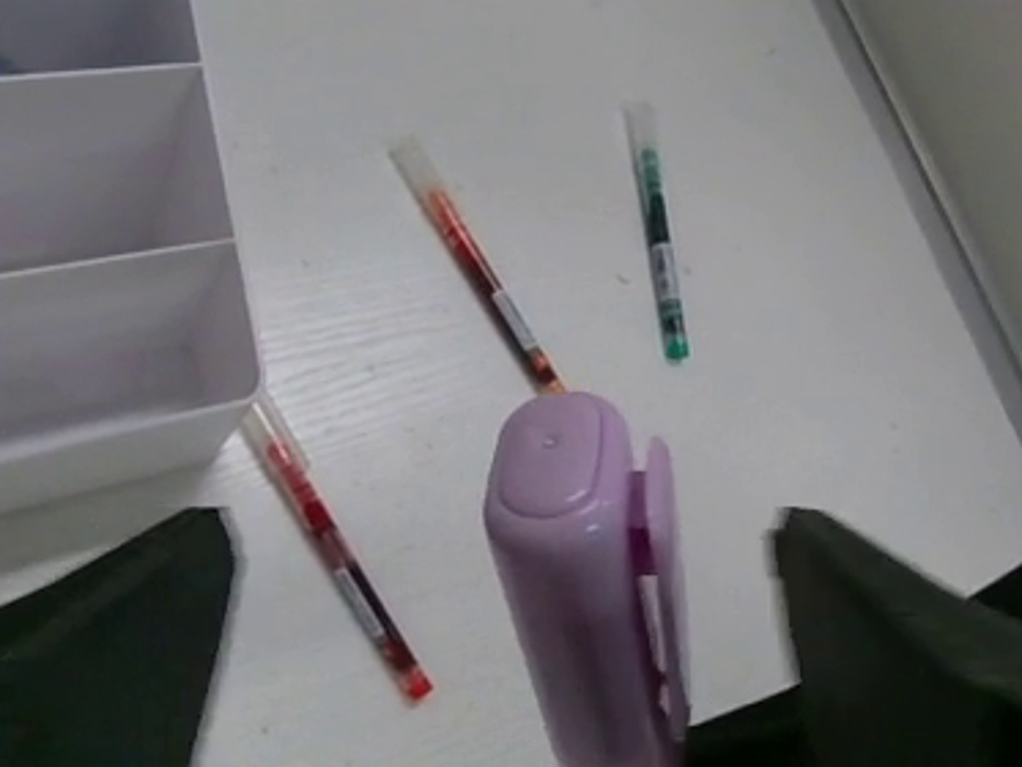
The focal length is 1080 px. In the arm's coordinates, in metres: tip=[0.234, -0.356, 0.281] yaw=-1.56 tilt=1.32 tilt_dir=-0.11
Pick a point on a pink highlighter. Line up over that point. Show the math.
Pink highlighter: pixel (582, 521)
Going straight down, the gripper lands at: (202, 736)
Offset right in the picture ~ -0.012 m, ignoring height (the point only appears right of the landing spot because of the viewpoint)
Offset up in the picture ~ -0.014 m, ignoring height (the point only appears above the landing spot because of the viewpoint)
Picture right, in the arm's axes = (cos(yaw), sin(yaw)) = (cos(-1.56), sin(-1.56)) = (0.011, -1.000)
Picture up, in the arm's axes = (-sin(yaw), cos(yaw)) = (1.000, 0.011)
Move = offset right * picture right + offset up * picture up = -0.012 * (0.011, -1.000) + (-0.014) * (1.000, 0.011) = (-0.014, 0.012) m
Goal = tip + move = (0.234, -0.356) + (-0.014, 0.012) = (0.220, -0.344) m
Length of the move = sqrt((-0.014)**2 + 0.012**2) = 0.018 m
Already lined up (within 0.02 m)? 0.018 < 0.02, so yes
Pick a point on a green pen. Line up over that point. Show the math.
Green pen: pixel (642, 130)
Going straight down, the gripper lands at: (202, 736)
Offset right in the picture ~ 0.185 m
Offset up in the picture ~ 0.310 m
Picture right, in the arm's axes = (cos(yaw), sin(yaw)) = (cos(-1.56), sin(-1.56)) = (0.011, -1.000)
Picture up, in the arm's axes = (-sin(yaw), cos(yaw)) = (1.000, 0.011)
Move = offset right * picture right + offset up * picture up = 0.185 * (0.011, -1.000) + 0.310 * (1.000, 0.011) = (0.312, -0.182) m
Goal = tip + move = (0.234, -0.356) + (0.312, -0.182) = (0.546, -0.538) m
Length of the move = sqrt(0.312**2 + (-0.182)**2) = 0.361 m
Already lined up (within 0.02 m)? 0.361 >= 0.02, so no
